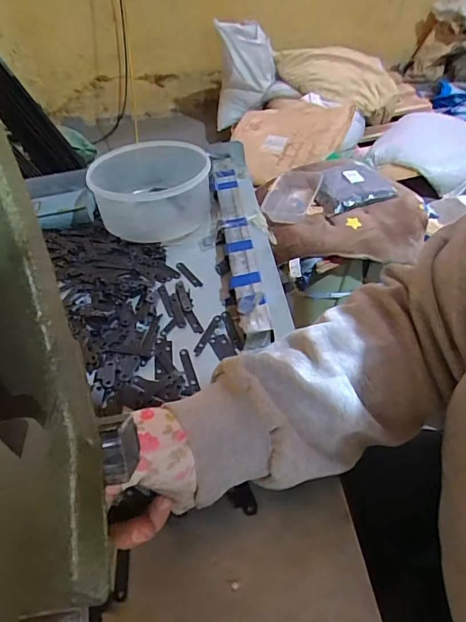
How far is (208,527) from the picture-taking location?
331 millimetres

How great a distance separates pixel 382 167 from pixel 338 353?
171.0 centimetres

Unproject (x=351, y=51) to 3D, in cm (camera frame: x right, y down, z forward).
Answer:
(58.0, -126.9, 222.2)

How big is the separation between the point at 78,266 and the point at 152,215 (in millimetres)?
133

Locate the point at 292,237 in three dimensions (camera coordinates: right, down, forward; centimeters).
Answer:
(13.2, -16.3, 100.9)

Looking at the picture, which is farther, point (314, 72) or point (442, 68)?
point (442, 68)

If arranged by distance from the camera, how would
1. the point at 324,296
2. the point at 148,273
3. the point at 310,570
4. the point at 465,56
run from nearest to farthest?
the point at 310,570 < the point at 148,273 < the point at 324,296 < the point at 465,56

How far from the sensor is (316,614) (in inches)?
11.28

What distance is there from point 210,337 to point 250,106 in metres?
2.09

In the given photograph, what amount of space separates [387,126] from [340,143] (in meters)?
0.30

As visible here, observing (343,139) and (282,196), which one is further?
(343,139)

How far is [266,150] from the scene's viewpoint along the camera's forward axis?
1.96 meters

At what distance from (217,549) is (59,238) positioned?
429mm

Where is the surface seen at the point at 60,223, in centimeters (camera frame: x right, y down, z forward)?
(-22.9, -11.6, 60.2)

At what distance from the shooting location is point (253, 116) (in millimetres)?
2102

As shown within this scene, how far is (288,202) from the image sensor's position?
1.08m

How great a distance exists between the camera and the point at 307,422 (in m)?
0.32

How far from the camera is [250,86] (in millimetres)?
2180

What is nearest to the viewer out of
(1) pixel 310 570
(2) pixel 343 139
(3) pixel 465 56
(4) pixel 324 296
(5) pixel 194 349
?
(1) pixel 310 570

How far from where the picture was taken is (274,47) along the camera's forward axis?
83.49 inches

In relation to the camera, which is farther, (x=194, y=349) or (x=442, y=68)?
(x=442, y=68)

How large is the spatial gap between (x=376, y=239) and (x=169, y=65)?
208.0 cm

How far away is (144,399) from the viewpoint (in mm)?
409
